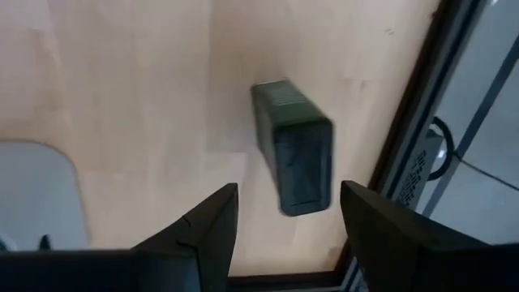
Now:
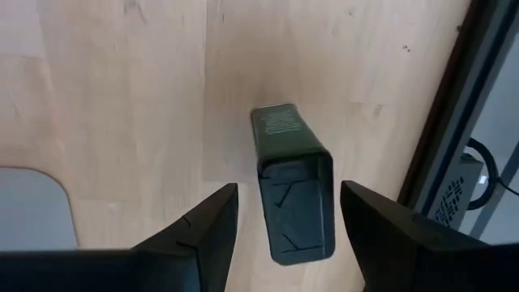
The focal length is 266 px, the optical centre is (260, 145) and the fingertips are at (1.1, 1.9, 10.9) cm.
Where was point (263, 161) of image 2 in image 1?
[276, 127]
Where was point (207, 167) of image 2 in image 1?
[210, 140]
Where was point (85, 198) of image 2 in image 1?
[90, 170]
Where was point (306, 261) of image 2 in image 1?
[308, 213]
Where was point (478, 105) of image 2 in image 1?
[443, 86]
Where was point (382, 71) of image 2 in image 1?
[368, 51]
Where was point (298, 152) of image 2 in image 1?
[306, 120]
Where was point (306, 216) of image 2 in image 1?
[310, 174]
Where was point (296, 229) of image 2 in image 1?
[301, 186]
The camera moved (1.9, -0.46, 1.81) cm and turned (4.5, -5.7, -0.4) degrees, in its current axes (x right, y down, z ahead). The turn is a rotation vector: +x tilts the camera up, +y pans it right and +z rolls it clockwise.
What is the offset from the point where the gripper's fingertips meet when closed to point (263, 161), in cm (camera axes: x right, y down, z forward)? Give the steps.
Same point in image 1: (276, 127)
Lens distortion: small
With the camera's turn undone = (276, 127) rotated by (-4.5, 5.7, 0.4) degrees = (303, 148)
Parallax in x = 303 - 263 = 40 px
Pixels from centre = 303 - 260 = 43 px
Depth = (focal length × move right - pixels from centre × move ahead) / parallax = (266 × 1.9 - 43 × 1.81) / 40 = (505.4 - 77.83) / 40 = 427.57 / 40 = 10.7 cm
Right of the camera = (x - centre x) × depth / focal length = (263 - 260) × 10.7 / 266 = 0.1 cm
Down from the camera = (y - centre y) × depth / focal length = (161 - 145) × 10.7 / 266 = 0.6 cm
Offset = (right, down, depth) - fingertips = (0.1, 0.6, 10.7) - (1.1, 1.9, 10.9) = (-1.0, -1.3, -0.2) cm
Would the fingertips close on that exact spot? maybe
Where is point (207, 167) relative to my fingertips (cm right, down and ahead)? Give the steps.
Same point in image 1: (210, 140)
Lens distortion: small
With the camera's turn undone = (210, 140) rotated by (-4.5, 5.7, 0.4) degrees = (237, 161)
Parallax in x = 237 - 207 = 30 px
Pixels from centre = 237 - 260 = -23 px
Depth = (focal length × move right - pixels from centre × move ahead) / parallax = (266 × 1.9 - (-23) × 1.81) / 30 = (505.4 - (-41.63)) / 30 = 547.03 / 30 = 18.2 cm
Right of the camera = (x - centre x) × depth / focal length = (207 - 260) × 18.2 / 266 = -3.6 cm
Down from the camera = (y - centre y) × depth / focal length = (167 - 145) × 18.2 / 266 = 1.5 cm
Offset = (right, down, depth) - fingertips = (-3.6, 1.5, 18.2) - (1.1, 1.9, 10.9) = (-4.7, -0.4, 7.3) cm
Would the fingertips close on that exact spot? no
